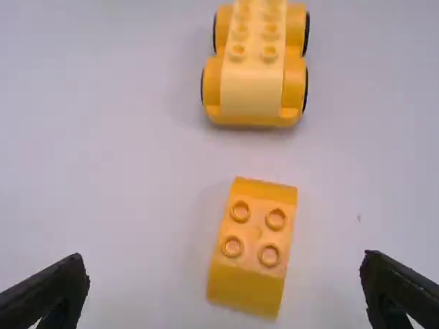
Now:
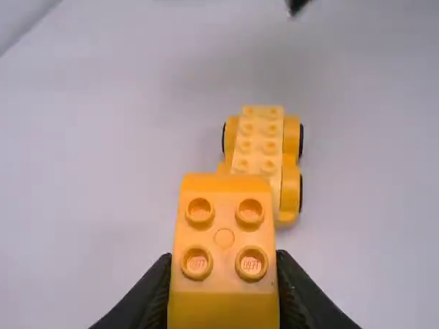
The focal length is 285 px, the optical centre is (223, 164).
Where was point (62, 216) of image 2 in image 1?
[35, 128]
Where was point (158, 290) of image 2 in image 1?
on the gripper
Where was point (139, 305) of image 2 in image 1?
on the gripper
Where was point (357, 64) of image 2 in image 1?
out of view
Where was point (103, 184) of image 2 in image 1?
[79, 93]
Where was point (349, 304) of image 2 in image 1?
[358, 208]
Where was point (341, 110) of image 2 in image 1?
[355, 5]
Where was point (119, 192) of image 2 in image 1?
[98, 101]
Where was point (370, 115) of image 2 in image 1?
[389, 10]
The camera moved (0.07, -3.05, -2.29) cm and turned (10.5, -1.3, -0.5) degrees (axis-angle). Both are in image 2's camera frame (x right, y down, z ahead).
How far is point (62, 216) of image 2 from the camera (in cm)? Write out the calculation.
Same point in image 1: (35, 128)
Lens distortion: small
Corrected for the turn = (35, 128) rotated by (-10.5, 1.3, 0.5) degrees = (45, 179)
Parallax in y = 179 − 216 = -37 px
Pixels from centre = 179 − 164 = 15 px
Depth = (focal length × move down − pixels from centre × move ahead) ÷ parallax = (285 × (-3.05) − 15 × (-2.29)) ÷ (-37) = (-869.25 − (-34.35)) ÷ (-37) = -834.9 ÷ (-37) = 22.6 cm
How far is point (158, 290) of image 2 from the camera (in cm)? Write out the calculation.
Same point in image 1: it moves with the camera, so can't triangulate
Depth ≈ 7.0 cm
